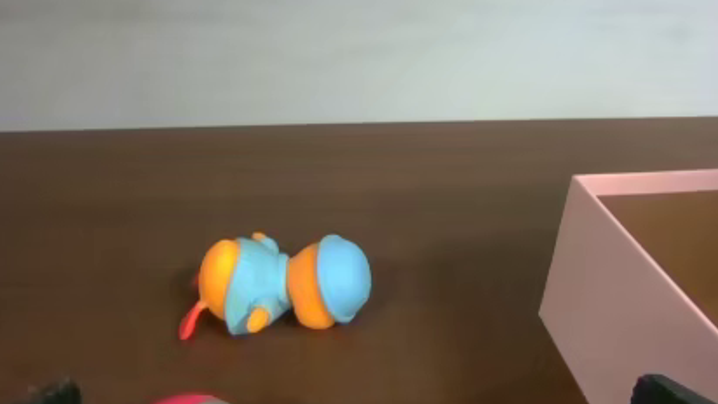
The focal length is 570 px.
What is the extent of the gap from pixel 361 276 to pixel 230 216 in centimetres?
16.4

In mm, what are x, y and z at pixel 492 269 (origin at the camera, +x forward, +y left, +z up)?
(407, -96, -49)

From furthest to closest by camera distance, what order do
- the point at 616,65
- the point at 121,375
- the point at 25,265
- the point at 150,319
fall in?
the point at 616,65 → the point at 25,265 → the point at 150,319 → the point at 121,375

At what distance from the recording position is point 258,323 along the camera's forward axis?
13.11 inches

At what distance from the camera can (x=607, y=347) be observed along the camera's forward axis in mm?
287

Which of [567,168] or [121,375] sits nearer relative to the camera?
[121,375]

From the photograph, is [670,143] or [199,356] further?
[670,143]

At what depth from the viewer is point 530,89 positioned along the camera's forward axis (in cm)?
63.3

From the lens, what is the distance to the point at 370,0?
570 millimetres

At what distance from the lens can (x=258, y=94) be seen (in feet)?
2.00

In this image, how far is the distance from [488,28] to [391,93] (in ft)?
0.40

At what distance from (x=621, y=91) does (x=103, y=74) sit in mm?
566

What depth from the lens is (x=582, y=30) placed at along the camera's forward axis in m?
0.60

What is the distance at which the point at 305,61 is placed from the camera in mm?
596

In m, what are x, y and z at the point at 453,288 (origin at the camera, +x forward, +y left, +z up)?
(0.387, -0.065, -0.059)

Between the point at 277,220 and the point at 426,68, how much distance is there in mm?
259

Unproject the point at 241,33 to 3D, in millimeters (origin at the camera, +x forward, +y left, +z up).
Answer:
(576, 119, 170)

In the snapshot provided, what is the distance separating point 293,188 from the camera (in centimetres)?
50.2

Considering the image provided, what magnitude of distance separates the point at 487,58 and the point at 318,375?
0.42 m

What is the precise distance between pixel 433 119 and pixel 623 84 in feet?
0.72

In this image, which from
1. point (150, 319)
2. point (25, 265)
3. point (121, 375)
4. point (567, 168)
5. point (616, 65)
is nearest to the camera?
point (121, 375)

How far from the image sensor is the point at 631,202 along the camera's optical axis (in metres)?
0.32
